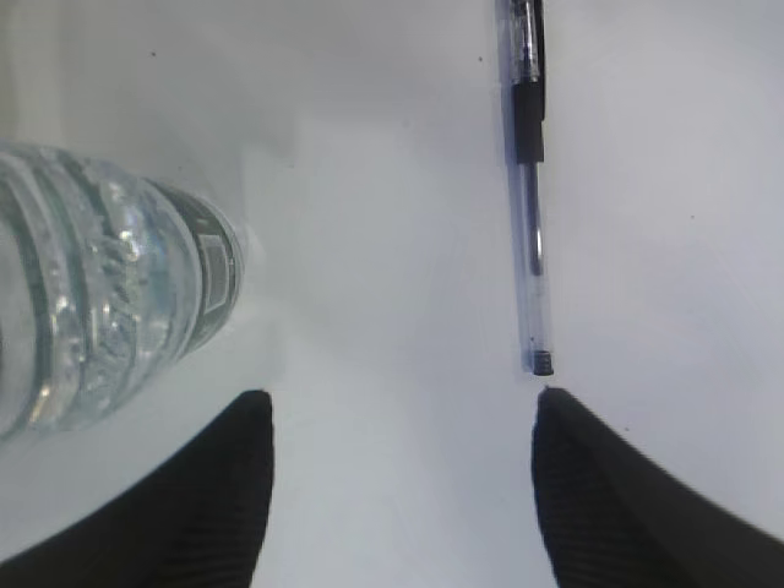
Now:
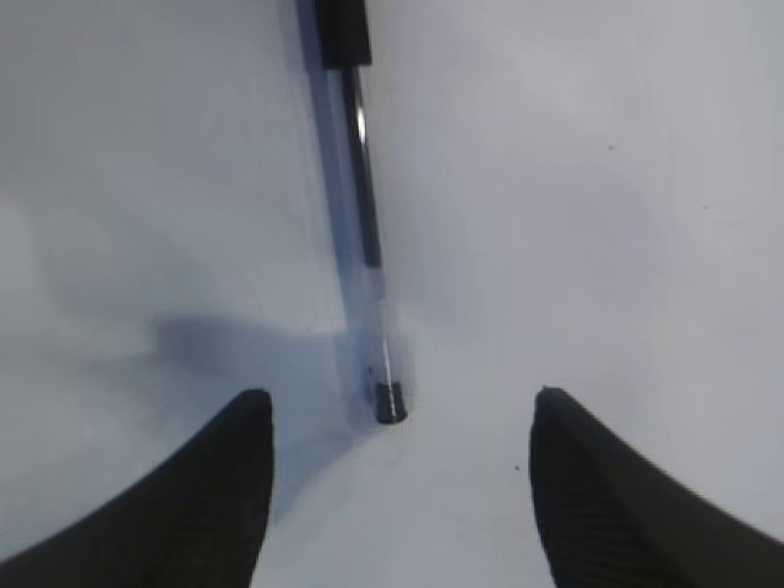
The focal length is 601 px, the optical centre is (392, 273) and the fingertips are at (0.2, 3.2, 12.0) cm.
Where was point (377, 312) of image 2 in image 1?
[538, 304]
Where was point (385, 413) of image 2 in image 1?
[538, 369]
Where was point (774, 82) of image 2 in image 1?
out of view
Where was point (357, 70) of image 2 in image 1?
[536, 164]
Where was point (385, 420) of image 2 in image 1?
[537, 373]
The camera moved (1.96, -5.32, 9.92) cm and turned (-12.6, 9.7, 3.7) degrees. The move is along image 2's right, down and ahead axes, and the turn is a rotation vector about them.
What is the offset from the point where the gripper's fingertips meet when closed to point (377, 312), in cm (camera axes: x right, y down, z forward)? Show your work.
Match in image 1: (538, 304)
Lens distortion: small
Without the rotation = (538, 304) rotated by (12.6, -9.7, -3.7) degrees = (432, 165)
Parallax in y = 165 − 312 = -147 px
Pixels from centre = 165 − 273 = -108 px
Depth = (focal length × move down − pixels from centre × move ahead) ÷ parallax = (601 × (-5.32) − (-108) × 9.92) ÷ (-147) = (-3197.32 − (-1071.36)) ÷ (-147) = -2125.96 ÷ (-147) = 14.5 cm
Right of the camera = (x − centre x) × depth ÷ focal length = (377 − 392) × 14.5 ÷ 601 = -0.4 cm
Down from the camera = (y − centre y) × depth ÷ focal length = (312 − 273) × 14.5 ÷ 601 = 0.9 cm
Offset = (right, down, depth) − fingertips = (-0.4, 0.9, 14.5) − (0.2, 3.2, 12.0) = (-0.6, -2.3, 2.5) cm
If I closed now, would that point be between the fingertips? no
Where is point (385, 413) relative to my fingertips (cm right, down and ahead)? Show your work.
Match in image 1: (538, 369)
Lens distortion: small
Without the rotation = (538, 369) rotated by (12.6, -9.7, -3.7) degrees = (434, 229)
Parallax in y = 229 − 413 = -184 px
Pixels from centre = 229 − 273 = -44 px
Depth = (focal length × move down − pixels from centre × move ahead) ÷ parallax = (601 × (-5.32) − (-44) × 9.92) ÷ (-184) = (-3197.32 − (-436.48)) ÷ (-184) = -2760.84 ÷ (-184) = 15.0 cm
Right of the camera = (x − centre x) × depth ÷ focal length = (385 − 392) × 15.0 ÷ 601 = -0.2 cm
Down from the camera = (y − centre y) × depth ÷ focal length = (413 − 273) × 15.0 ÷ 601 = 3.5 cm
Offset = (right, down, depth) − fingertips = (-0.2, 3.5, 15.0) − (0.2, 3.2, 12.0) = (-0.4, 0.3, 3.0) cm
If I closed now, would that point be between the fingertips? no
